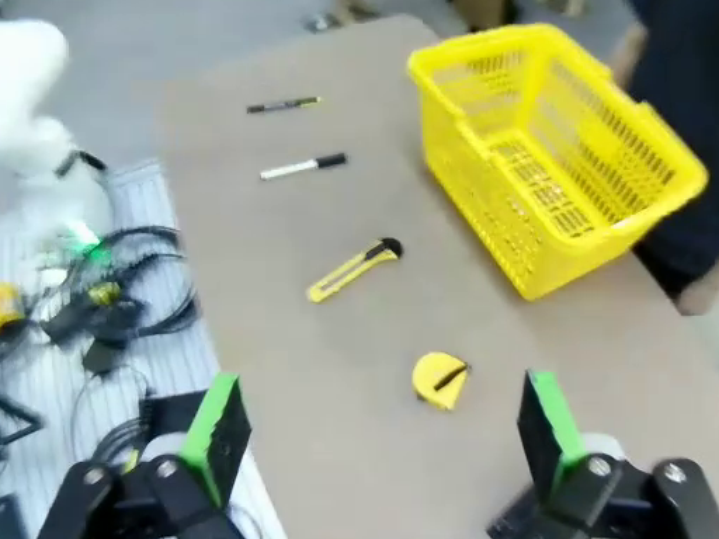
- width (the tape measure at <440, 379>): 6.0 cm
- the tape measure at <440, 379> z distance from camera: 56.4 cm
